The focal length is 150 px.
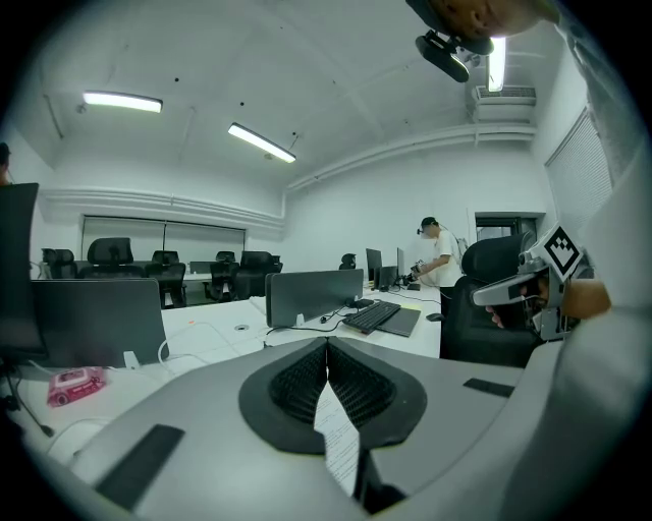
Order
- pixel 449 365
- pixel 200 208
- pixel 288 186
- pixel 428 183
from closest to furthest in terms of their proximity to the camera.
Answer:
1. pixel 449 365
2. pixel 428 183
3. pixel 200 208
4. pixel 288 186

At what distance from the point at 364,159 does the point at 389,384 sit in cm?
310.0

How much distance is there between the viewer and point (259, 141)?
187.3 cm

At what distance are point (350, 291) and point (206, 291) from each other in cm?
263.9

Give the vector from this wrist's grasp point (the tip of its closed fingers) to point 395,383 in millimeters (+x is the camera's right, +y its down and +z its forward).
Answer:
(20, -5, -61)

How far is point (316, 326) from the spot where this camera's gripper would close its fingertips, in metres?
0.65

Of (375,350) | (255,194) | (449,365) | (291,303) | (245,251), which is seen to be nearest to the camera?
(449,365)

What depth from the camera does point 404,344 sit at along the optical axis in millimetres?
510

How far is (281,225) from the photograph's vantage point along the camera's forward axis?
13.020 ft

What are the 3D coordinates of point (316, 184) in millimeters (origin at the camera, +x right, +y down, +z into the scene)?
(-210, -1858, 3431)

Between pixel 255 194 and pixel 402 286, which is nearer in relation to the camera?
pixel 402 286

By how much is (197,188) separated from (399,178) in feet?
11.87

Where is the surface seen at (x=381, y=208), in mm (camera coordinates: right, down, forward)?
(968, -940, 2481)

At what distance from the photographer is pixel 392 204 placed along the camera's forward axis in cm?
235.8

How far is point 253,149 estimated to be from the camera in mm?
2496

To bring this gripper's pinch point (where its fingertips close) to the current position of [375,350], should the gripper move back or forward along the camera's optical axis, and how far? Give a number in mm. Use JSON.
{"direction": "back", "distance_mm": 29}

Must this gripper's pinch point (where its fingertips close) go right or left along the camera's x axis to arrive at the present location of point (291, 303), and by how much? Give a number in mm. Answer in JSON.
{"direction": "left", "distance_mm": 156}

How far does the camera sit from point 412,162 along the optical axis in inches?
84.25

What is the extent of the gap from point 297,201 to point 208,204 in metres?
2.11

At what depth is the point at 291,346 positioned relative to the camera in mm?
91

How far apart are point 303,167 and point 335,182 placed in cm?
93.1

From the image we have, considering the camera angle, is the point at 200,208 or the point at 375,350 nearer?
the point at 375,350

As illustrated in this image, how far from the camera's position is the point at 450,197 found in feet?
5.92

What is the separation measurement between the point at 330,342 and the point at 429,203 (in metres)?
2.66

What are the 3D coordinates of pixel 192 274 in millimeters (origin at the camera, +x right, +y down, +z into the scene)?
(-2507, 221, 2372)

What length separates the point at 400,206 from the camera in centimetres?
228.0

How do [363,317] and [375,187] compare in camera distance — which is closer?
[363,317]
